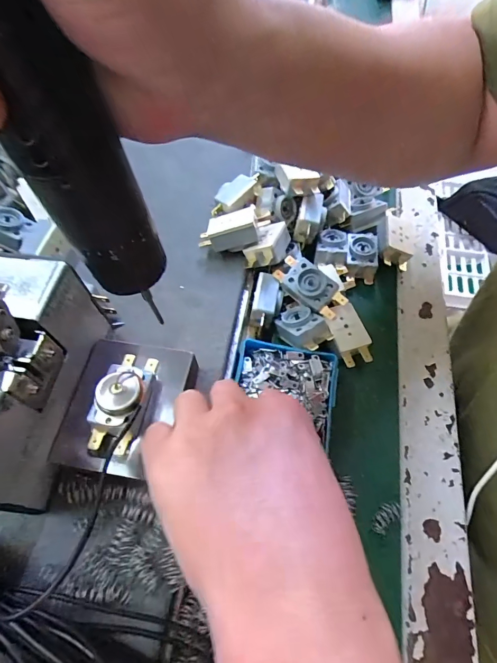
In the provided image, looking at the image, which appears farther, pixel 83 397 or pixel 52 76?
pixel 83 397

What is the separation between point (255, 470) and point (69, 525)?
0.143 metres

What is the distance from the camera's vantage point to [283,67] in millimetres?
136

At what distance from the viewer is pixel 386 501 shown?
0.249 m

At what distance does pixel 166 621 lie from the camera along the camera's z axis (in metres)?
0.197

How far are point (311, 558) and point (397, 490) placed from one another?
150 mm

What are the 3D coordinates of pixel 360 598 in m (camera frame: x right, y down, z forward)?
(0.036, 0.086, 0.124)

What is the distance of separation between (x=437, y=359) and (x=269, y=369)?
0.441 ft

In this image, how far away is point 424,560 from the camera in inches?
9.19

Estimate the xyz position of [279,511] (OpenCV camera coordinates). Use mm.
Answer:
(11, 65, 137)

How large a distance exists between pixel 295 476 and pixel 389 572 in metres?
0.141

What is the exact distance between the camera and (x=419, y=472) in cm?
25.8

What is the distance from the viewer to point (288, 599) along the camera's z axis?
0.118 m

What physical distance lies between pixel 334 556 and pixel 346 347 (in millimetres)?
174

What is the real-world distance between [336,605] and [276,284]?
22.4 centimetres

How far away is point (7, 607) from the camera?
0.626 ft

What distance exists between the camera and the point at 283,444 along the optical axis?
0.161 m

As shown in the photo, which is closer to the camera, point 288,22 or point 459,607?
point 288,22

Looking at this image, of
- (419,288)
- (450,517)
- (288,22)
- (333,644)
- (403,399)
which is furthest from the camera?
(419,288)

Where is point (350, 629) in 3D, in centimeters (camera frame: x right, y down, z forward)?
(3.0, 8.9, 11.4)

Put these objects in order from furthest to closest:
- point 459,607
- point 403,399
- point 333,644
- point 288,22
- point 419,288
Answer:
point 419,288 > point 403,399 > point 459,607 > point 288,22 > point 333,644

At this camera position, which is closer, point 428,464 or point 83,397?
point 83,397

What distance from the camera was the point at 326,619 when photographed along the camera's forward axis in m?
0.114
